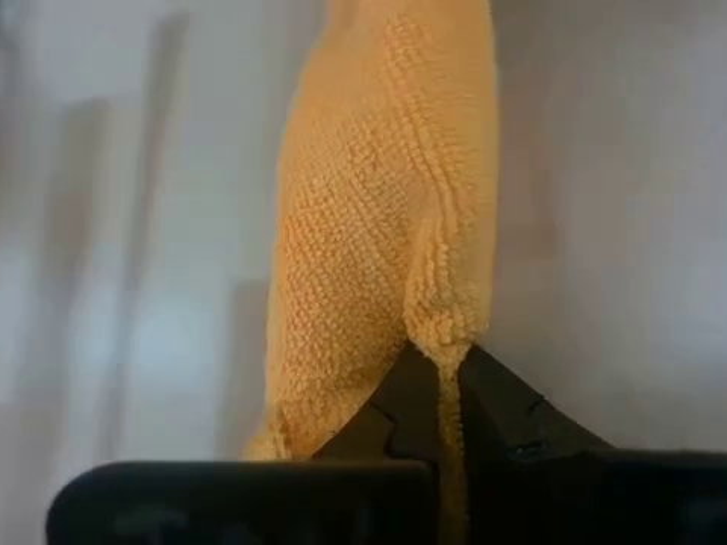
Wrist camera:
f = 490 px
the spot at pixel x=90, y=68 z-depth: 18.1 centimeters
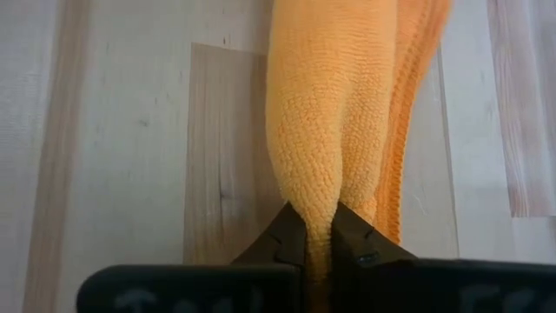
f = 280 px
the spot at pixel x=252, y=143 z-depth: 9.6 centimeters
